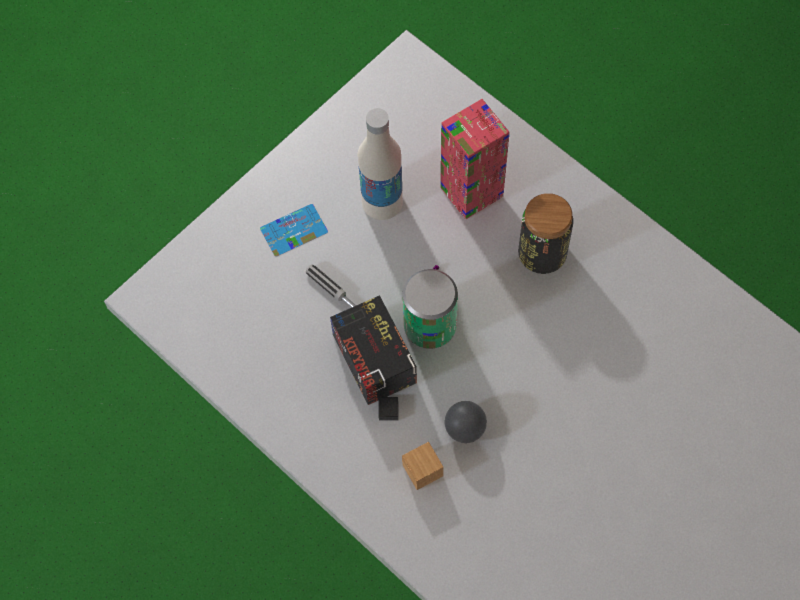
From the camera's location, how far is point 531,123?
297.6 cm

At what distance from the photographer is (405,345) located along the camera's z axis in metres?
1.943

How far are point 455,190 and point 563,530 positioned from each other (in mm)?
505

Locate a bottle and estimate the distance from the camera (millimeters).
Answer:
(380, 168), 1963 millimeters

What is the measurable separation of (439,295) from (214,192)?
43.64 inches

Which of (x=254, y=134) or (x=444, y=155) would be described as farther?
(x=254, y=134)

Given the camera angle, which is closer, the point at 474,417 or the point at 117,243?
the point at 474,417

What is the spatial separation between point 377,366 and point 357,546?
2.530 feet

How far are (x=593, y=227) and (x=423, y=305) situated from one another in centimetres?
32.0

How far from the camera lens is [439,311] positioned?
6.272 ft

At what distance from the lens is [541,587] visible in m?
1.867

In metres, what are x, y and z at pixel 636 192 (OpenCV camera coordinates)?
(0.476, -0.216, 2.904)

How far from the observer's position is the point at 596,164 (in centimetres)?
293.3

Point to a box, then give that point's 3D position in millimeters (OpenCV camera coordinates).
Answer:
[473, 158], at (99, -190, 1940)

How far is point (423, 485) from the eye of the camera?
1.920 m

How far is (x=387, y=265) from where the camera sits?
6.771 ft

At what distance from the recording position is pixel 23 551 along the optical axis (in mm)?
2620

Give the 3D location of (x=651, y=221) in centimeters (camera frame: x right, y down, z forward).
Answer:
(36.4, -11.4, 208.5)
